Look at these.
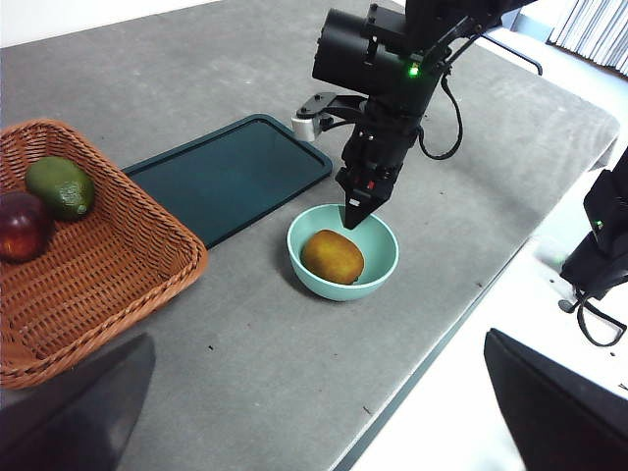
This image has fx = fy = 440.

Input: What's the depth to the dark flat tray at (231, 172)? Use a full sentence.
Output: The image puts the dark flat tray at (231, 172) at a depth of 59.5 centimeters.
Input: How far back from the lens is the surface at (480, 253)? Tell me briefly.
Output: The depth of the surface at (480, 253) is 57.4 centimeters.
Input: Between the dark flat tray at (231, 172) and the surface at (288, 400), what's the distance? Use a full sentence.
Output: The dark flat tray at (231, 172) and the surface at (288, 400) sit about 31.5 centimeters from each other.
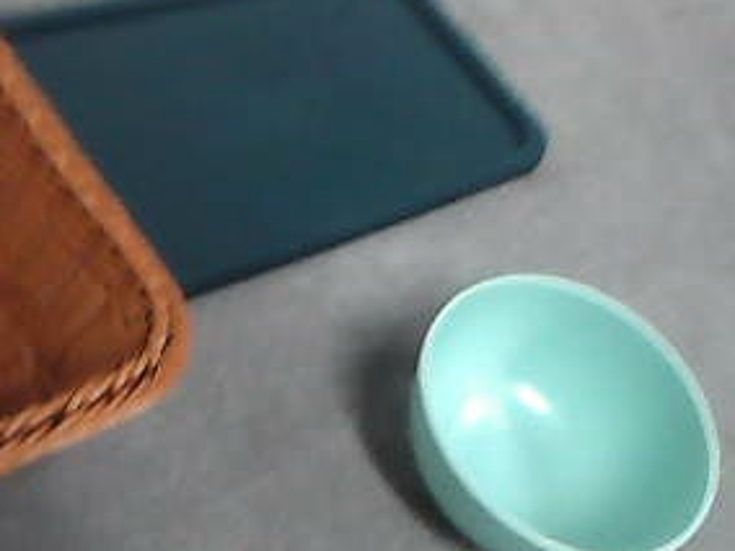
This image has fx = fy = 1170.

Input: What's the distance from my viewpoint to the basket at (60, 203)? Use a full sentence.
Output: In camera coordinates, the basket at (60, 203) has a depth of 40.9 centimeters.
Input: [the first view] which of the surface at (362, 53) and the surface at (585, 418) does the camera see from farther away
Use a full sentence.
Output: In terms of distance to the camera, between the surface at (362, 53) and the surface at (585, 418) the larger belongs to the surface at (362, 53).
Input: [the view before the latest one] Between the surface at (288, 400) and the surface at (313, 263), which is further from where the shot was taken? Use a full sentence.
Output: Measured from the camera, the farther of the surface at (313, 263) and the surface at (288, 400) is the surface at (313, 263).
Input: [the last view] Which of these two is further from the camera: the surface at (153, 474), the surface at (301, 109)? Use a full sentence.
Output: Comparing how far the surface at (153, 474) and the surface at (301, 109) are from the camera, the farther is the surface at (301, 109).
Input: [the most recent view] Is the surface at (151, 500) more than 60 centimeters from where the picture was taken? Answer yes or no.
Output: No
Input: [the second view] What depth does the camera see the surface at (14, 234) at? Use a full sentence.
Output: The distance between the lens and the surface at (14, 234) is 42.5 centimeters.
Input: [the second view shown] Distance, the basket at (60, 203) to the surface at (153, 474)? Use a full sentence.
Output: Measured point to point, the basket at (60, 203) and the surface at (153, 474) are 10.3 centimeters apart.
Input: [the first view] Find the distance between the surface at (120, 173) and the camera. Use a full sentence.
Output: The camera sees the surface at (120, 173) at a depth of 47.6 centimeters.
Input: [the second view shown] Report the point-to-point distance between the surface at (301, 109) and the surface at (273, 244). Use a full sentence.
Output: The distance of the surface at (301, 109) from the surface at (273, 244) is about 8.6 centimeters.
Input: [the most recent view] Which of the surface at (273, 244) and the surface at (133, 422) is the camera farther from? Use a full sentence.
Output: Of the surface at (273, 244) and the surface at (133, 422), the more distant from the viewpoint is the surface at (273, 244).
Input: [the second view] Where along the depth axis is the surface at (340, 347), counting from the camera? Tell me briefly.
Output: The depth of the surface at (340, 347) is 48.6 centimeters.
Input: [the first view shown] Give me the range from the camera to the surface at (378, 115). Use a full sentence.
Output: The camera sees the surface at (378, 115) at a depth of 41.1 centimeters.
